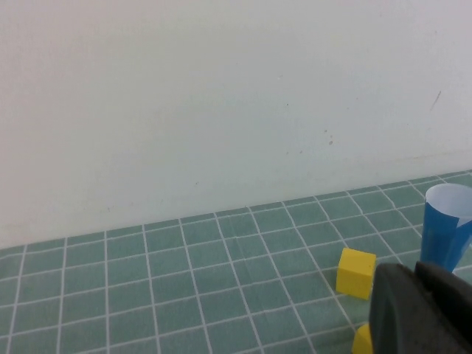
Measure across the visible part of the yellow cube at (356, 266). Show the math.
Actual size ≈ 5.3 cm
Endpoints: (351, 295), (359, 251)
Size in the image = √((359 - 351)² + (295 - 251)²) = 45 px
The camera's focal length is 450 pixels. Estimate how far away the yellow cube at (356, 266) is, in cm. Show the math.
Depth = focal length · actual size / size in the image = 450 · 5.3 / 45 = 53.0 cm
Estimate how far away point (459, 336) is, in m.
0.081
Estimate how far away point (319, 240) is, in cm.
62.6
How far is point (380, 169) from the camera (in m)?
0.732
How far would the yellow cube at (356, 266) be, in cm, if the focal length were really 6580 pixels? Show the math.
Depth = focal length · actual size / size in the image = 6580 · 5.3 / 45 = 775.0 cm
